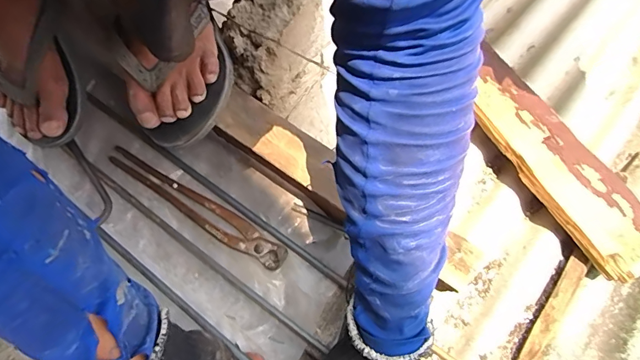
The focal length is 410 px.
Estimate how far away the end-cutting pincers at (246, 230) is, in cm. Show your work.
Opposite edges: (115, 149), (283, 261)
Actual size ~ 22.9 cm
Size in pixels = sqrt((283 - 115)**2 + (261 - 149)**2) = 202 px
Distance = focal length * actual size / size in pixels = 410 * 22.9 / 202 = 46.5 cm
